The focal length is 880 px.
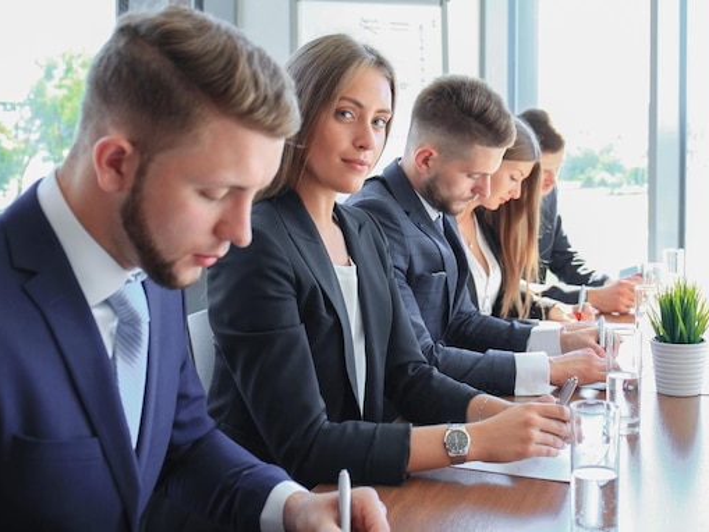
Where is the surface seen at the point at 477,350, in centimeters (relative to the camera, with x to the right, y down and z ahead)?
(35, 24, 253)

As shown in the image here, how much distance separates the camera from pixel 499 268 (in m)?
3.04

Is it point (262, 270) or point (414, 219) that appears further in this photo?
point (414, 219)

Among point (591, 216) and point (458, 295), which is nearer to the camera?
point (458, 295)

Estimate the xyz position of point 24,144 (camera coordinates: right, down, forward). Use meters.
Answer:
(-0.95, -0.35, 2.52)

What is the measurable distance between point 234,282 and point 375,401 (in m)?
0.41

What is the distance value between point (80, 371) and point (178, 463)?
1.26 feet

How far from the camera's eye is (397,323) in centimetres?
183

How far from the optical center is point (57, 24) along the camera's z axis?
8.52ft

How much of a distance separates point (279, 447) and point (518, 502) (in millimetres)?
413

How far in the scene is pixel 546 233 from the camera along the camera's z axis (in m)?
3.88

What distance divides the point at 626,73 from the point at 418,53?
1.39 m

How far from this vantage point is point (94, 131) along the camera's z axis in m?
1.06

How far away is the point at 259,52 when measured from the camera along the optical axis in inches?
43.6

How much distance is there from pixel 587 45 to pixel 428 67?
1315 millimetres

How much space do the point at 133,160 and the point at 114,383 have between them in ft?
0.88

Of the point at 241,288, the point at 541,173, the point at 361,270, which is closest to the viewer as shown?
the point at 241,288

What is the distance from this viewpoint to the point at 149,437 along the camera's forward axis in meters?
1.16

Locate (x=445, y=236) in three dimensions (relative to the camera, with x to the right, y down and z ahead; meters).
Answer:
(0.26, -0.09, 2.58)

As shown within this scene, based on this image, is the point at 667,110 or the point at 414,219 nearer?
the point at 414,219

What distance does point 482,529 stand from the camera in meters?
1.14

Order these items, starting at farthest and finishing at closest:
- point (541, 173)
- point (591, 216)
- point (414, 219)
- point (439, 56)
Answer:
1. point (591, 216)
2. point (439, 56)
3. point (541, 173)
4. point (414, 219)

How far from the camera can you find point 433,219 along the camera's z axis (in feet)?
8.12
